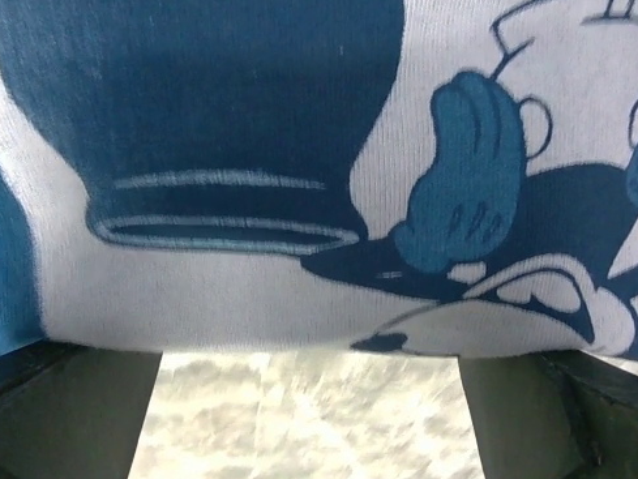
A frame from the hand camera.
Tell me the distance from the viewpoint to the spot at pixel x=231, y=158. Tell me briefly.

The depth of the spot at pixel x=231, y=158 is 101 millimeters.

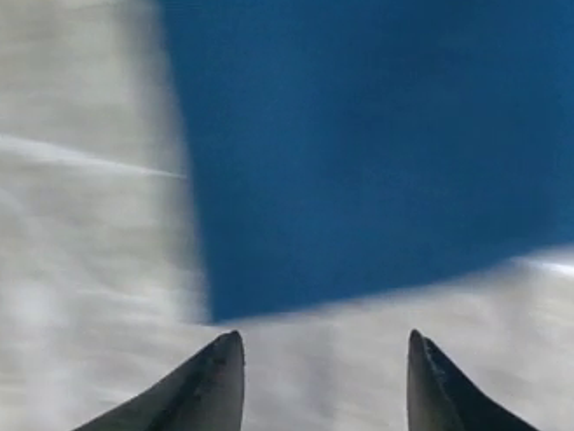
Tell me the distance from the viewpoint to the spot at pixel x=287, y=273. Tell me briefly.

The depth of the spot at pixel x=287, y=273 is 205 millimeters.

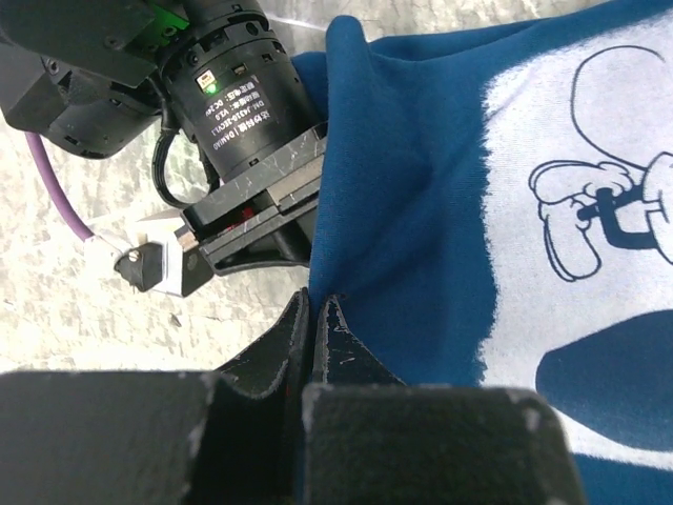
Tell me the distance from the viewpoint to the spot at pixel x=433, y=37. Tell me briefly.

The depth of the spot at pixel x=433, y=37 is 205 millimeters.

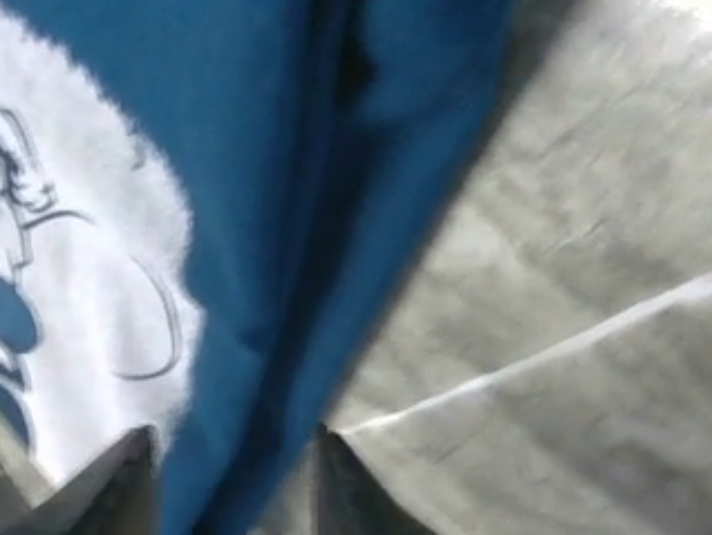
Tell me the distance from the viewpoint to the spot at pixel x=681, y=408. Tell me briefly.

The depth of the spot at pixel x=681, y=408 is 131 millimeters.

